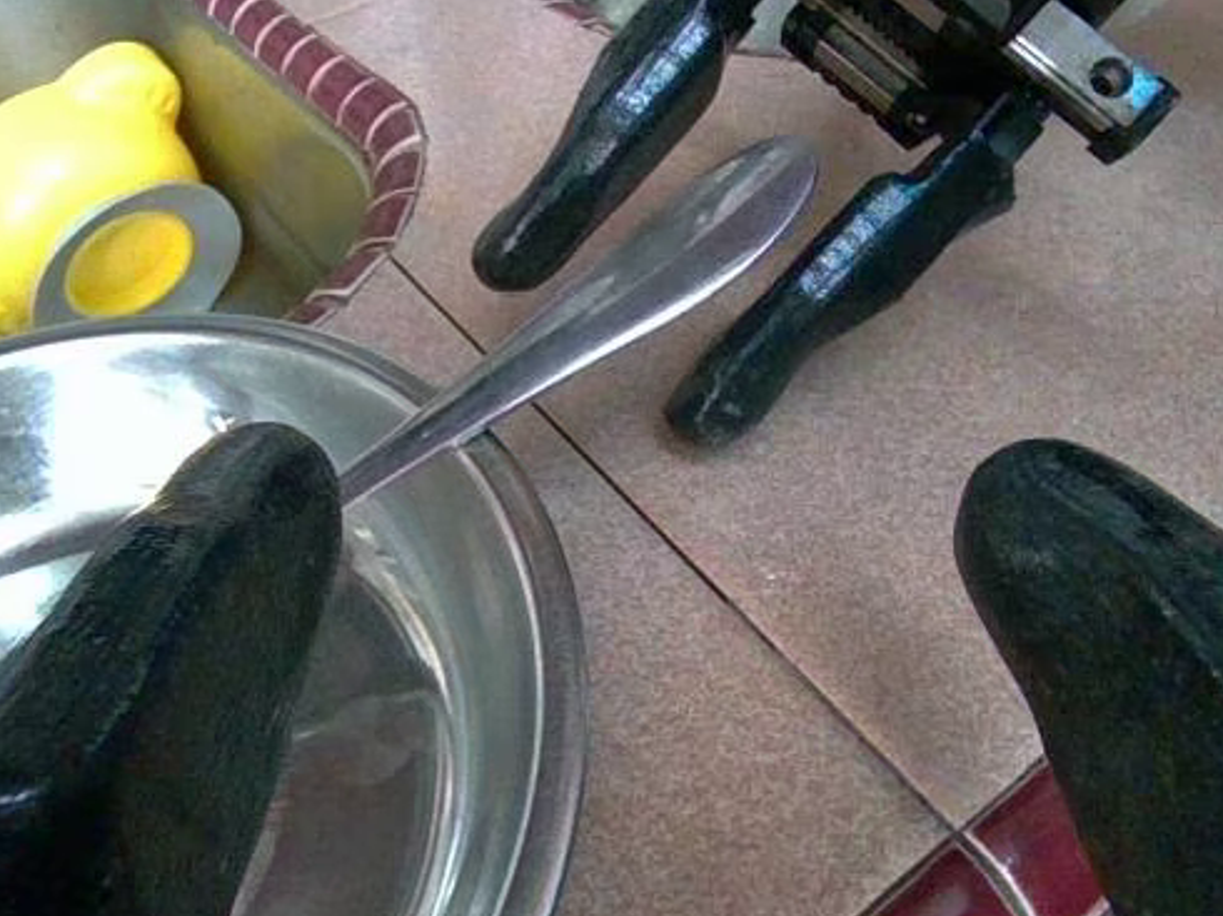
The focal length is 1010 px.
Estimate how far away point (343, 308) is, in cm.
21.3
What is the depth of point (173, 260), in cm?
41.5
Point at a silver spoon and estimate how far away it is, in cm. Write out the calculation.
Location: (732, 215)
Edge pixels: (444, 450), (812, 151)
Span in pixels = √((812 − 444)² + (450 − 151)²) = 474 px
True span ≈ 7.7 cm
Depth = focal length × true span ÷ span in pixels = 1010 × 7.7 ÷ 474 = 16.4 cm
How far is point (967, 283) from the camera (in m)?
0.206
